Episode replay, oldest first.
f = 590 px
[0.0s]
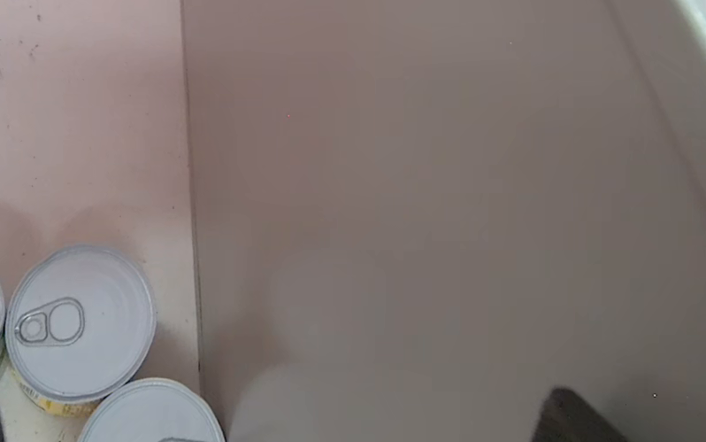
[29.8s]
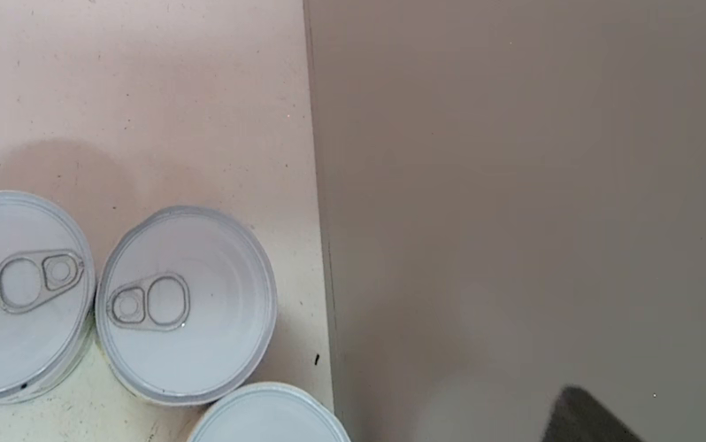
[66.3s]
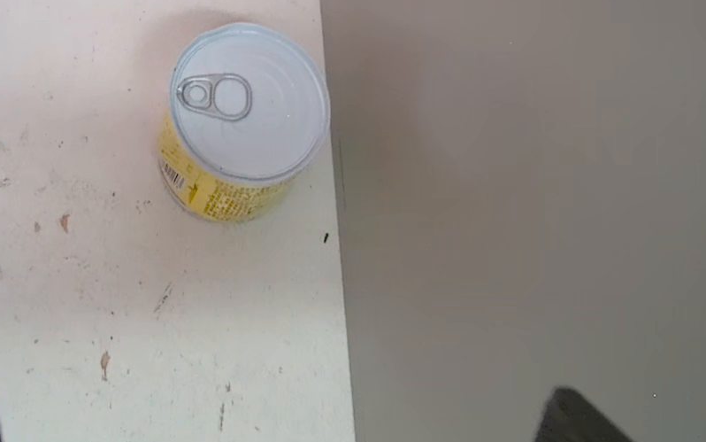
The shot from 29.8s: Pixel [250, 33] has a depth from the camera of 36.2 cm.
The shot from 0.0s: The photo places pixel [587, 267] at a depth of 10.9 cm.
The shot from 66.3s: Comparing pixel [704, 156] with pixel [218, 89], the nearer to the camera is pixel [704, 156].
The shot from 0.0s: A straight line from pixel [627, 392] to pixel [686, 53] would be 4.8 cm long.
